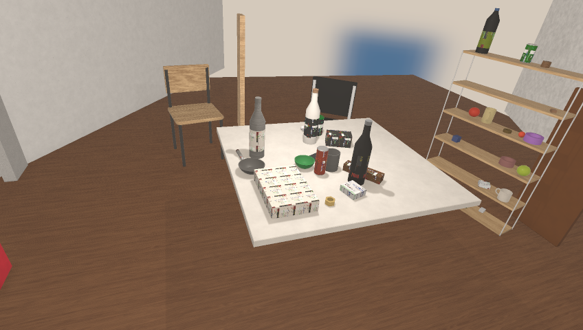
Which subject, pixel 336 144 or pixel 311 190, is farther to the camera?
pixel 336 144

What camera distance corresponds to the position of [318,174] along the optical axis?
1482mm

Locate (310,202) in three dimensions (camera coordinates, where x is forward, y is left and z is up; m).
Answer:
(1.219, -0.072, -0.144)

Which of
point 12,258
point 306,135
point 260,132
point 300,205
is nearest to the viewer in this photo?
point 300,205

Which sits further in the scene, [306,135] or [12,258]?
[12,258]

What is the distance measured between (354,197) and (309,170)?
279mm

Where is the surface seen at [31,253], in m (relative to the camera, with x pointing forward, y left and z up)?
(2.024, 1.655, -0.562)

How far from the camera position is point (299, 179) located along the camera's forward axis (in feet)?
4.417

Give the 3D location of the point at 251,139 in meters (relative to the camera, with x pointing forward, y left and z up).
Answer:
(1.529, 0.190, 0.124)

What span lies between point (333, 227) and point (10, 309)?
1.809 meters

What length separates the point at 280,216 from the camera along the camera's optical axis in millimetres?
1202

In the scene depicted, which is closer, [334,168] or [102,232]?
[334,168]

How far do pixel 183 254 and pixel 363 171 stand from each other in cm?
137.7

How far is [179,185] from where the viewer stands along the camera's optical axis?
2782 mm

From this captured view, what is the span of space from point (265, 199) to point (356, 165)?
432 millimetres

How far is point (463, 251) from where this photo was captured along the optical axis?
92.45 inches

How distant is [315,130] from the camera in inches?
67.90

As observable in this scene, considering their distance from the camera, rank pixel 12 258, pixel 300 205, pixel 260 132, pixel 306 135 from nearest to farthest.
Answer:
1. pixel 300 205
2. pixel 260 132
3. pixel 306 135
4. pixel 12 258

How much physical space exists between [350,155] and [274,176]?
514 millimetres

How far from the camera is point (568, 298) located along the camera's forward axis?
2053 mm

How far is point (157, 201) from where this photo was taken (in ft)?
8.412

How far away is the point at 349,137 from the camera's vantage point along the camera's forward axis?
1.727m

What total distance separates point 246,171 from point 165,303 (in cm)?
99.0
